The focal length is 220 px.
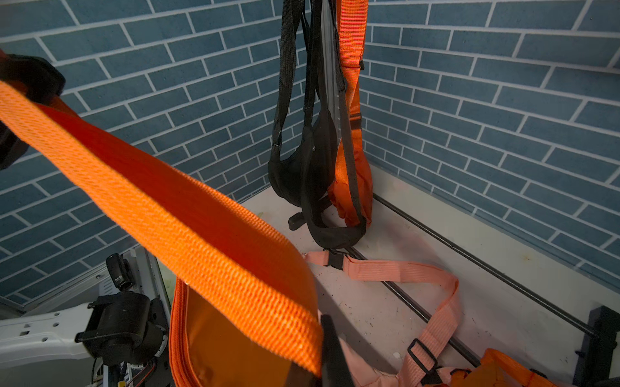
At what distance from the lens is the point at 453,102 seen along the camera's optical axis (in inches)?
20.56

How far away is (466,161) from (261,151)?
0.602 m

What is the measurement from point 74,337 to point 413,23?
0.844m

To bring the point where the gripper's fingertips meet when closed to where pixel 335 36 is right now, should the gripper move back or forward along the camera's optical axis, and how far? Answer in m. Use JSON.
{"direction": "forward", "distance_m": 0.234}

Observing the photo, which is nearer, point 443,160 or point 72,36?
point 72,36

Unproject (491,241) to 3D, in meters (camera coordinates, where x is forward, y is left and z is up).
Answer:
(0.534, -0.437, -0.093)

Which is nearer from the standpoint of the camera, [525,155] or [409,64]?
[525,155]

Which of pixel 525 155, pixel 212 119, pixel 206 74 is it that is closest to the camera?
pixel 525 155

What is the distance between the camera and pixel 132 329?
34.3 centimetres

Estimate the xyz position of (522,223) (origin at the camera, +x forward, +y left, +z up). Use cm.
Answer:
(53.0, -51.1, -5.1)

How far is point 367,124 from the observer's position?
0.756 m

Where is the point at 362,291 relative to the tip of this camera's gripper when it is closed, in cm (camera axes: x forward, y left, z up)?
(37.9, -10.6, -13.3)

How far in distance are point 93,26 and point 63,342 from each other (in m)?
0.495

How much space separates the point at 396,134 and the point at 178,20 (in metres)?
0.616

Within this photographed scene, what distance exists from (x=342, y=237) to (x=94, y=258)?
64.7 cm

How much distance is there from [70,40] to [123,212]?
0.537 metres

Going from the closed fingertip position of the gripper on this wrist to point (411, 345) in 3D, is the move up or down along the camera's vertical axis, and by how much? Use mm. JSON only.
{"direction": "down", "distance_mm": 179}

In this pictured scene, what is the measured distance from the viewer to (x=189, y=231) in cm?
7.9

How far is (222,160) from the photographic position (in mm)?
666

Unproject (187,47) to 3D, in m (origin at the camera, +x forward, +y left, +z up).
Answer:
(0.491, 0.285, 0.323)

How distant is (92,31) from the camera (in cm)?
39.6

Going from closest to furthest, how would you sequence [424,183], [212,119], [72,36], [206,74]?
1. [72,36]
2. [206,74]
3. [212,119]
4. [424,183]

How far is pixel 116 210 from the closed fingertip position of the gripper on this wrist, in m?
0.092

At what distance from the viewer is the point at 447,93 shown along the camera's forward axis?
1.722 feet

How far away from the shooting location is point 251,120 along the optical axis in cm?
66.7

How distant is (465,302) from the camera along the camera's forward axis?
443 mm

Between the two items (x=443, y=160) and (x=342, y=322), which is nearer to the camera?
(x=342, y=322)
